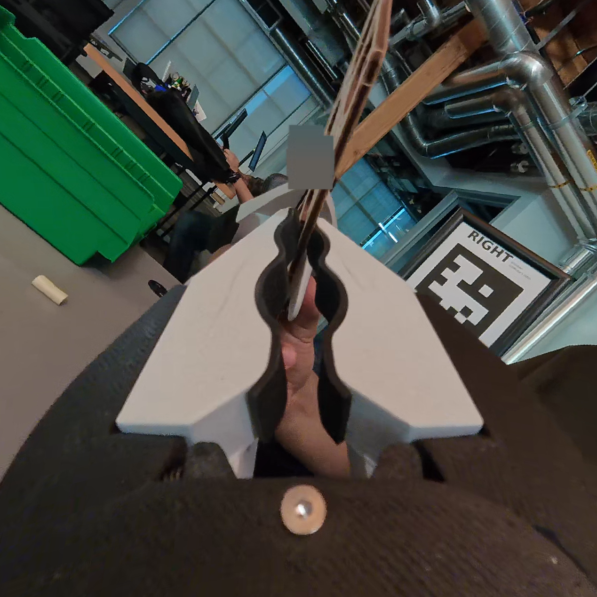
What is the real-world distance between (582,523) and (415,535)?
25 mm

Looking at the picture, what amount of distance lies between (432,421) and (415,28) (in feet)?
11.208

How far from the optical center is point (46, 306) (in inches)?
11.66

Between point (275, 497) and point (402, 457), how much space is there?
21 millimetres

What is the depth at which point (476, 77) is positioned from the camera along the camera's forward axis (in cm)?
235.0

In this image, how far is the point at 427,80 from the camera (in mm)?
2582

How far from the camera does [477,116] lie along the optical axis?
3.006 meters

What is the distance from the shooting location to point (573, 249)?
291.3 cm

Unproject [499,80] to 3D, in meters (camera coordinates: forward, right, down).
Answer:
(2.183, 1.275, -1.386)

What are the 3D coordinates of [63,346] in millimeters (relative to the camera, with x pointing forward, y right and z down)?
(281, -166, 31)

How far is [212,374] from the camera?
3.00 inches

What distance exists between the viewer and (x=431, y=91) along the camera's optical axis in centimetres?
262.0

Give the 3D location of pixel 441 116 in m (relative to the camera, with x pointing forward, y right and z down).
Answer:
(3.476, 1.414, -1.817)

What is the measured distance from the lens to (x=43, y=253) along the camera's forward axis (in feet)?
1.112

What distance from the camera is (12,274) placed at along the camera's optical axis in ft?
0.948

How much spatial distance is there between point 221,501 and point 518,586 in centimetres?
3.7

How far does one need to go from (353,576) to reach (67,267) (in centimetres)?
38.1
